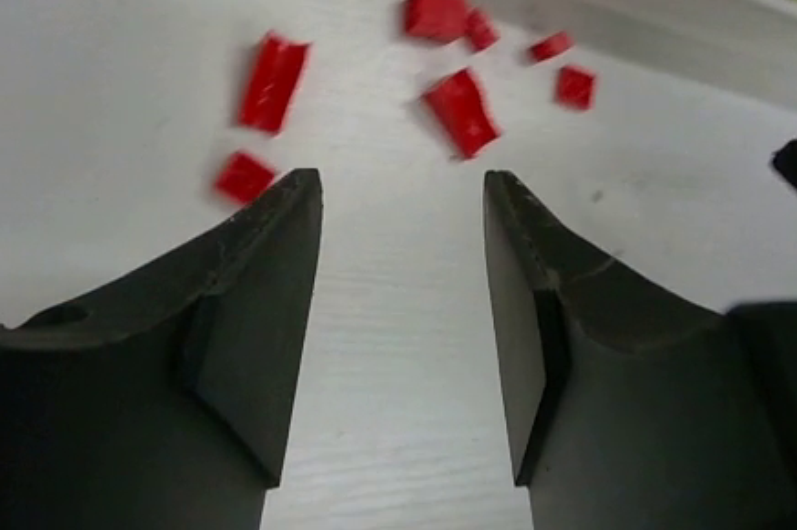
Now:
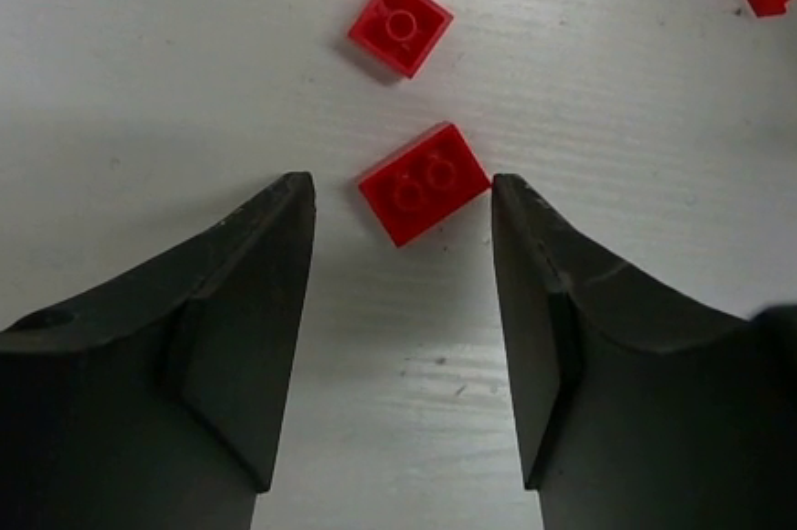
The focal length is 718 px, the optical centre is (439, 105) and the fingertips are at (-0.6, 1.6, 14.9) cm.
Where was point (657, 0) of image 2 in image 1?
[402, 153]
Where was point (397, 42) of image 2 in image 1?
[246, 190]
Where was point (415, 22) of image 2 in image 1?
[256, 176]
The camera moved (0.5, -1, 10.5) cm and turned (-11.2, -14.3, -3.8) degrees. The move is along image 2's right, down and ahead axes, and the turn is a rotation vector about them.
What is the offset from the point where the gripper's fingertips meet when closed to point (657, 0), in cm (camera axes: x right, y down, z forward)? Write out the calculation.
Match in image 1: (402, 153)
Lens distortion: small
Corrected for the turn = (402, 153) rotated by (11.2, 14.3, 3.8) degrees = (585, 14)
Parallax in x = 585 - 657 = -72 px
Pixels from centre = 585 - 439 = 146 px
Depth = (focal length * move right - pixels from centre * move ahead) / parallax = (718 * 0.5 - 146 * 10.5) / (-72) = (359 - 1533) / (-72) = -1174 / (-72) = 16.3 cm
Right of the camera = (x - centre x) * depth / focal length = (657 - 439) * 16.3 / 718 = 4.9 cm
Down from the camera = (y - centre y) * depth / focal length = (0 - 105) * 16.3 / 718 = -2.4 cm
From the fingertips = (right, down, depth) - fingertips = (4.9, -2.4, 16.3) - (-0.6, 1.6, 14.9) = (5.5, -4.0, 1.4) cm
Would the fingertips close on that exact spot? no
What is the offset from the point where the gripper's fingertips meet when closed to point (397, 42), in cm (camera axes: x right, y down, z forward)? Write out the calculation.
Match in image 1: (246, 190)
Lens distortion: small
Corrected for the turn = (246, 190) rotated by (11.2, 14.3, 3.8) degrees = (430, 41)
Parallax in x = 430 - 397 = 33 px
Pixels from centre = 430 - 439 = -9 px
Depth = (focal length * move right - pixels from centre * move ahead) / parallax = (718 * 0.5 - (-9) * 10.5) / 33 = (359 - (-94.5)) / 33 = 453.5 / 33 = 13.7 cm
Right of the camera = (x - centre x) * depth / focal length = (397 - 439) * 13.7 / 718 = -0.8 cm
Down from the camera = (y - centre y) * depth / focal length = (42 - 105) * 13.7 / 718 = -1.2 cm
From the fingertips = (right, down, depth) - fingertips = (-0.8, -1.2, 13.7) - (-0.6, 1.6, 14.9) = (-0.2, -2.8, -1.2) cm
Would the fingertips close on that exact spot? no
